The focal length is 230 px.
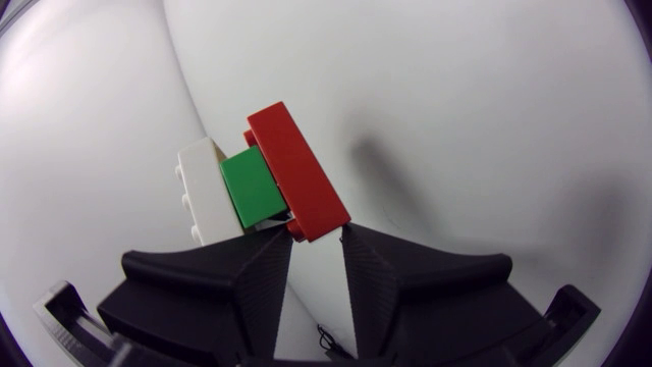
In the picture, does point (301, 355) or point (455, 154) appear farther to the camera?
point (301, 355)

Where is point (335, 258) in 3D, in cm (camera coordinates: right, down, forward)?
(2.4, 10.8, 25.4)

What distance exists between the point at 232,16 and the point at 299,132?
17.8 cm

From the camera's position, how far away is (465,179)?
92 millimetres

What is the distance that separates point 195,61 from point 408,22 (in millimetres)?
451

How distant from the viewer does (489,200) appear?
0.084 m

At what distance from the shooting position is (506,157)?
7.0 cm

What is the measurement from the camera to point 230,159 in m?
0.100

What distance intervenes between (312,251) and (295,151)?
0.241 metres

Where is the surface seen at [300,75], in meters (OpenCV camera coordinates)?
(-0.011, -0.064, 0.156)

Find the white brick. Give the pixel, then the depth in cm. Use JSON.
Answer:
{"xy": [207, 189], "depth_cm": 9.6}

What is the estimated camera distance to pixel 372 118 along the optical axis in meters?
0.123

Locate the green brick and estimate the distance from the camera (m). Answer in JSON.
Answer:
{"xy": [254, 187], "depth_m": 0.097}

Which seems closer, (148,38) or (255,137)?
(255,137)

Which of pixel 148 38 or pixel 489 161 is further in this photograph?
pixel 148 38

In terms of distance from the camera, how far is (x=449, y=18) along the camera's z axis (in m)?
0.064

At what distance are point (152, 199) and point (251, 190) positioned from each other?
609mm

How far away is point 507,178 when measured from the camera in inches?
2.86

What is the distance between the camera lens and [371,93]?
11.5 centimetres

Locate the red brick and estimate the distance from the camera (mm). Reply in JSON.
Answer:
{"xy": [296, 173], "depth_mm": 99}
